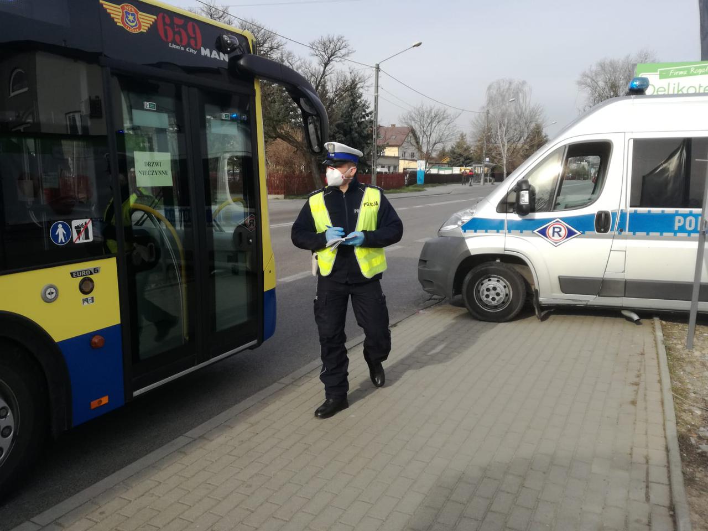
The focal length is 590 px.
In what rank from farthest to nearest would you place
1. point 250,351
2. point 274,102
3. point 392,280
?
1. point 274,102
2. point 392,280
3. point 250,351

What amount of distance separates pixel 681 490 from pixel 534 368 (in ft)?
6.98

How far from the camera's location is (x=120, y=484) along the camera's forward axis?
327 cm

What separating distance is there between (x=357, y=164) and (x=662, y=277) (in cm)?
382

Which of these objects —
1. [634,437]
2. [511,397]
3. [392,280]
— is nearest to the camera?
[634,437]

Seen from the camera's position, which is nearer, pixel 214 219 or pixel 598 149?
pixel 214 219

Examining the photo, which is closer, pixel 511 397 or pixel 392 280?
pixel 511 397

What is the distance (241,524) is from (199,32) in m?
3.24

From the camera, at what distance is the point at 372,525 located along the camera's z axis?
2.90 meters

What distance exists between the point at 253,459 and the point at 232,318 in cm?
137

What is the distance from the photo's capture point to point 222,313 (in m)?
4.55

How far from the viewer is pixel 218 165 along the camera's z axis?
4.40m

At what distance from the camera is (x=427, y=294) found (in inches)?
343

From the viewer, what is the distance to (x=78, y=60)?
3332mm

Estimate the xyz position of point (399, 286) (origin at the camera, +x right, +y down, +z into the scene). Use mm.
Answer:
(727, 331, 9375)

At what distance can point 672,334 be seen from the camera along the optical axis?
20.7 ft

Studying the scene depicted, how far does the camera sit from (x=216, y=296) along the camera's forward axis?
446 centimetres

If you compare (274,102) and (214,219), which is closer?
(214,219)

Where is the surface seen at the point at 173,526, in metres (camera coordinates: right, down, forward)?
(-0.89, 1.29, 2.91)

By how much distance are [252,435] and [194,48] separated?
270cm

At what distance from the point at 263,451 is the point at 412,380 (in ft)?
5.42

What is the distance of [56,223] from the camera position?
3215 mm

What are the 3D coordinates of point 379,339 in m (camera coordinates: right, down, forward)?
(0.19, 0.56, 4.39)
